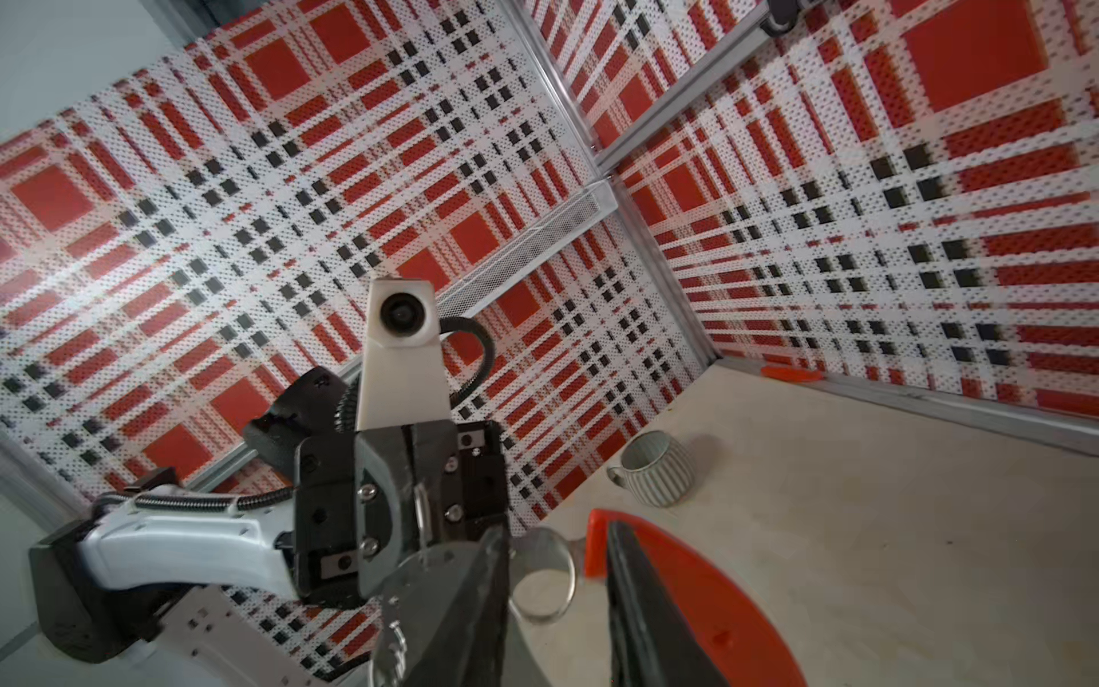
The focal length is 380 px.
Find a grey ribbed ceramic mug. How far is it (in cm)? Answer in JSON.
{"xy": [654, 473], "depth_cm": 54.6}
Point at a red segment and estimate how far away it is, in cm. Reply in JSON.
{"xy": [975, 48], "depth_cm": 29.2}
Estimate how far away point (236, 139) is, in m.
0.617
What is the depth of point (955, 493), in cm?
37.1
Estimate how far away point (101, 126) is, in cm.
57.2
